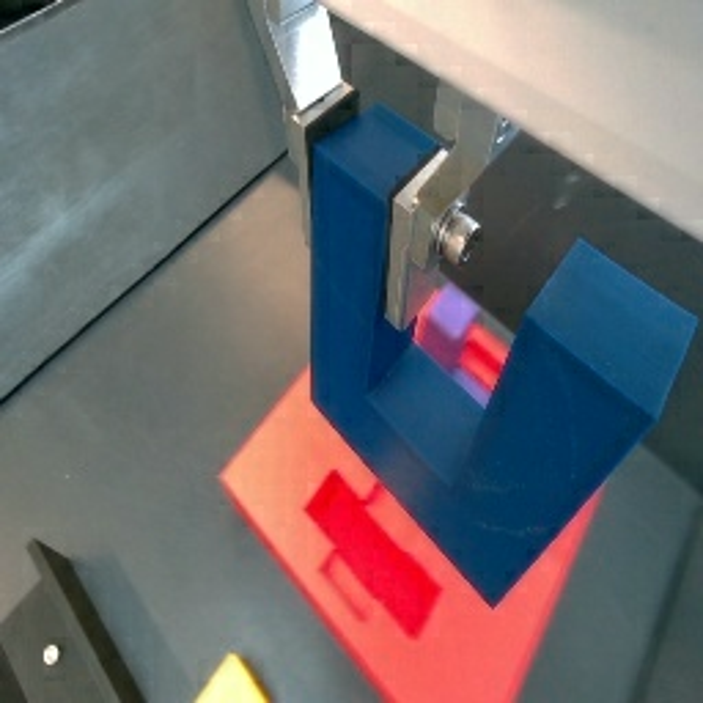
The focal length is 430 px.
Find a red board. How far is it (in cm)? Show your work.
Location: (407, 616)
Opposite edges: (224, 482), (546, 622)
Apparent span = √((546 − 224)² + (622 − 482)²) = 351 px
Real span ≈ 24.7 cm
Depth = focal length × real span / apparent span = 430 × 24.7 / 351 = 30.3 cm
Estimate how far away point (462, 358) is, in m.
0.396
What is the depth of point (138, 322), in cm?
45.8
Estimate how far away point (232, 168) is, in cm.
52.8
